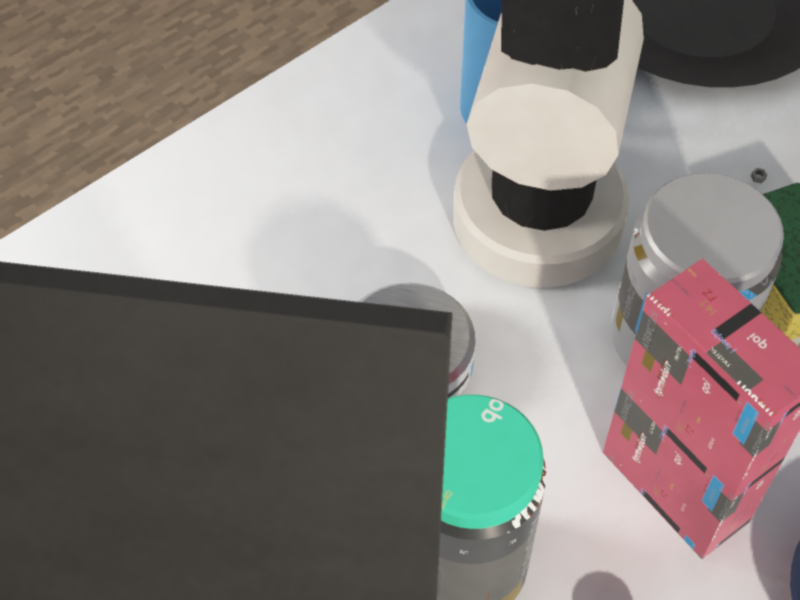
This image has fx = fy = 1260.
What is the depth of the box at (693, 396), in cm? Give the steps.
Physical size ~ 11.0 cm
Endpoints: (635, 338), (773, 476)
Apparent size = sqrt((773 - 635)**2 + (476 - 338)**2) = 195 px
Depth = focal length * physical size / apparent size = 1260 * 11.0 / 195 = 71.1 cm
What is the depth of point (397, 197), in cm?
89.9
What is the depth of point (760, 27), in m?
0.987
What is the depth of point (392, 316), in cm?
30.7
